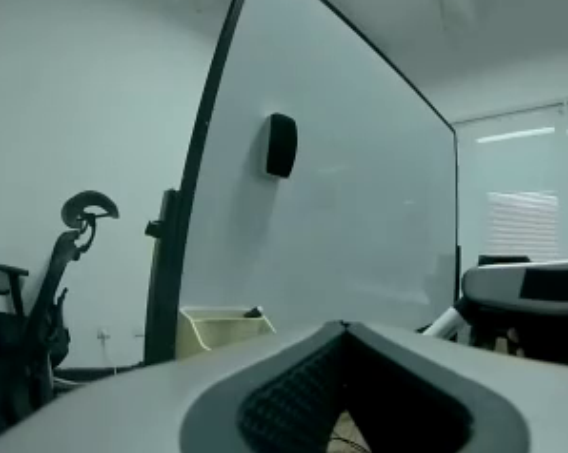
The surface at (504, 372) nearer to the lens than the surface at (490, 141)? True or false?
true
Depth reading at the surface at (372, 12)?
2.44 m
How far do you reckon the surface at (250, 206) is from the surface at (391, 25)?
3.22 m
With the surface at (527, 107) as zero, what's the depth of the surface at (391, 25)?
0.77 m
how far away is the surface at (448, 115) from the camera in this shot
2.35 m
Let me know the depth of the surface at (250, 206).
0.50 m
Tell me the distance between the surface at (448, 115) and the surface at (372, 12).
1.40 m
